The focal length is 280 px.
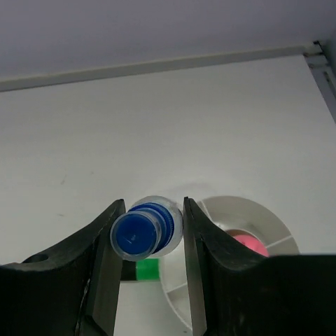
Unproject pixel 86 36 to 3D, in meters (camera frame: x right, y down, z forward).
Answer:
(-0.137, -0.221, 0.460)

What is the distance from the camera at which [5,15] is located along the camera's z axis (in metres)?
0.41

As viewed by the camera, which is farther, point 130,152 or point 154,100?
point 154,100

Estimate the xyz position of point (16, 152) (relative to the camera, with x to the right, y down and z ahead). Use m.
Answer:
(-0.240, -0.024, 0.434)

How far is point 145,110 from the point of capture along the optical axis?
0.47m

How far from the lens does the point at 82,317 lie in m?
0.07

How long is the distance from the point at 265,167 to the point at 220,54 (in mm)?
245

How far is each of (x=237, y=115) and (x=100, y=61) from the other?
0.27 m

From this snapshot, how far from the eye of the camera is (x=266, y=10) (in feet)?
1.54

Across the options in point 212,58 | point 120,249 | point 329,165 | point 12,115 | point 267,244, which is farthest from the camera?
point 212,58

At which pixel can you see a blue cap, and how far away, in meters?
(143, 229), 0.104 meters

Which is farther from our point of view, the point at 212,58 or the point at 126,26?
the point at 212,58

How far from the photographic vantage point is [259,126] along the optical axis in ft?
1.50

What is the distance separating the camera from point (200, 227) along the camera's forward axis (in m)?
0.10

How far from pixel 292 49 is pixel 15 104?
0.52 metres

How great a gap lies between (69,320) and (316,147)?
0.46 meters

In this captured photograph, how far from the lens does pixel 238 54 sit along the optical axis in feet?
1.74

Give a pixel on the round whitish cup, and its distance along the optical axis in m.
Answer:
(247, 207), 0.325 m

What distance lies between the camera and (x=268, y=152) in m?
0.44
